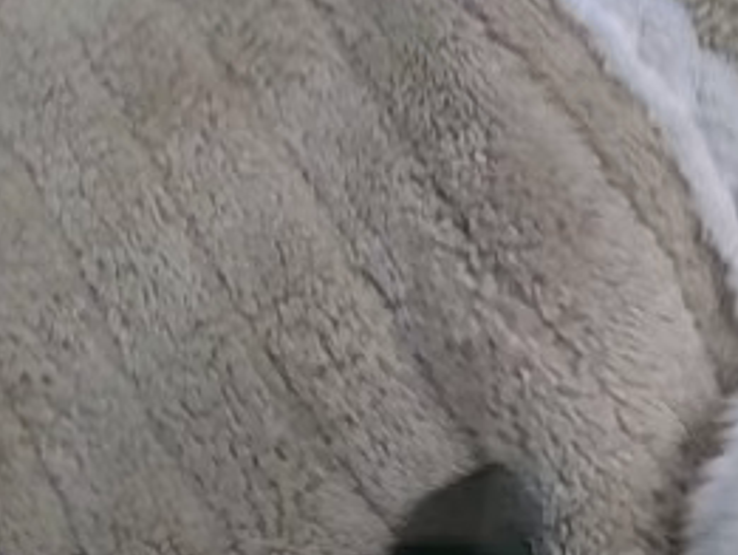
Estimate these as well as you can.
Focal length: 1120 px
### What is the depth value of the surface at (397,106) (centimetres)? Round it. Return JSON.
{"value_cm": 11}

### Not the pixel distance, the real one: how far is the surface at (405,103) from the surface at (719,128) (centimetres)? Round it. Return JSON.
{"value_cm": 3}

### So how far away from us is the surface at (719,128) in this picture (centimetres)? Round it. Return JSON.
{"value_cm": 10}

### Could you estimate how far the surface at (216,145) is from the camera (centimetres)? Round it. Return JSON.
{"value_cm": 12}

